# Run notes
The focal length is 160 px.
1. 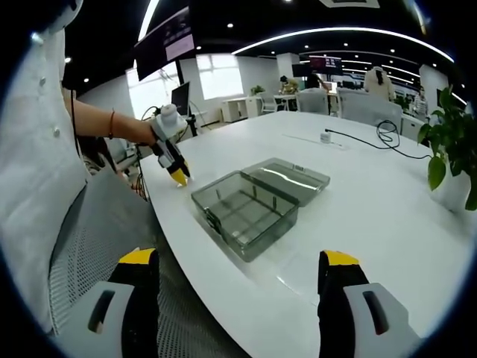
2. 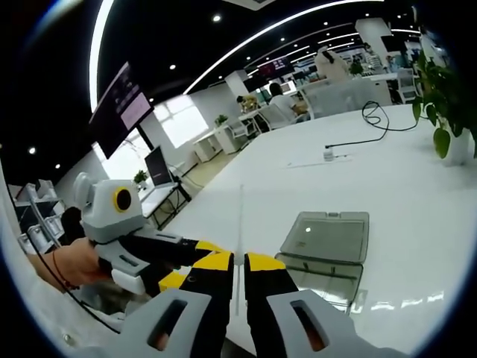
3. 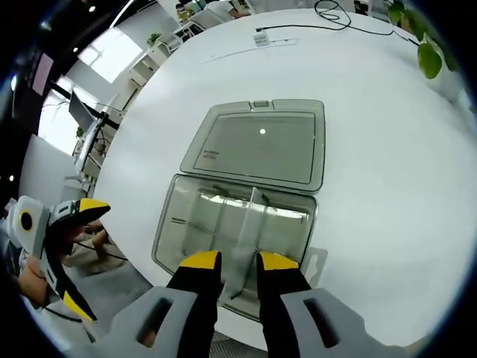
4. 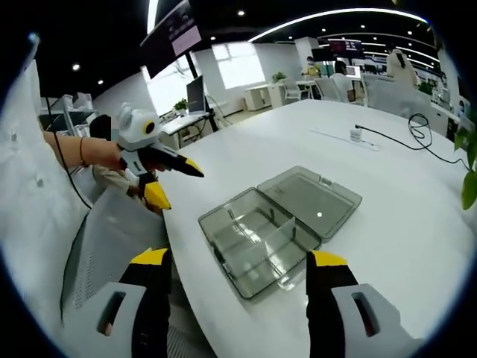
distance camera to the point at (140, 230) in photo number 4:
27.8 cm
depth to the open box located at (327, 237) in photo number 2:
25.7 cm
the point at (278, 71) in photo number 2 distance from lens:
215.8 cm
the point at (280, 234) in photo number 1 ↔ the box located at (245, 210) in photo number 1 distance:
9.2 cm
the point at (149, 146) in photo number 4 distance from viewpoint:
26.9 cm
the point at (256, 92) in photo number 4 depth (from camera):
441.5 cm
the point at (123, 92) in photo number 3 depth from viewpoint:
317.8 cm
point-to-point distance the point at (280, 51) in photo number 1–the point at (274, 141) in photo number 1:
613.3 cm
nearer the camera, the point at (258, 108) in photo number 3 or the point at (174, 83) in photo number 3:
The point at (258, 108) in photo number 3
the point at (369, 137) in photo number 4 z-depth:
39.0 cm
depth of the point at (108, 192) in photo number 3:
38.7 cm
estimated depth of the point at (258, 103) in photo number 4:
459.1 cm
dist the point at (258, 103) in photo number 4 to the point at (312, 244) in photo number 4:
513.4 cm
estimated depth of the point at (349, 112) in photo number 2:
76.2 cm
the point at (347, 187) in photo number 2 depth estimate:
35.4 cm
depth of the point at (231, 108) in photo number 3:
21.1 cm
